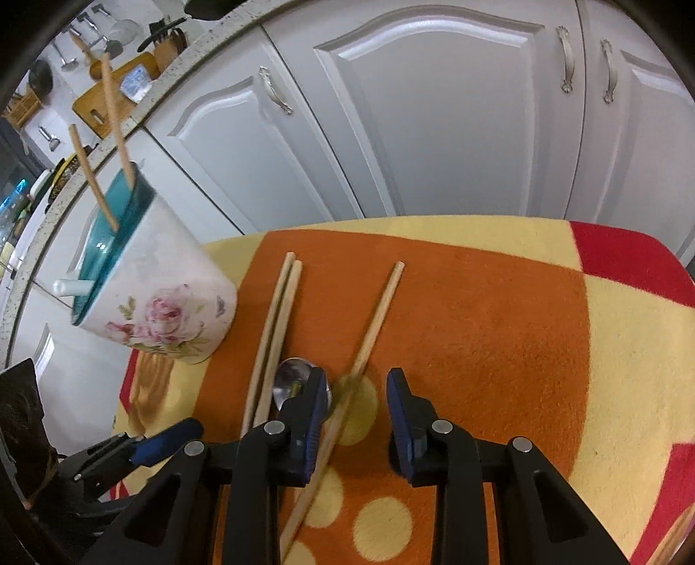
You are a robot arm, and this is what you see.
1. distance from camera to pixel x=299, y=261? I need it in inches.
approximately 7.6 inches
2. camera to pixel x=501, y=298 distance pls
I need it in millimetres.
approximately 135 millimetres
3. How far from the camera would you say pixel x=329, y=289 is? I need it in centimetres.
approximately 18.3 centimetres
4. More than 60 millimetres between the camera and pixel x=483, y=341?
yes
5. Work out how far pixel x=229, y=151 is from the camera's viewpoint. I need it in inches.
approximately 19.1 inches
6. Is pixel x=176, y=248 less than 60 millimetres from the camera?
no
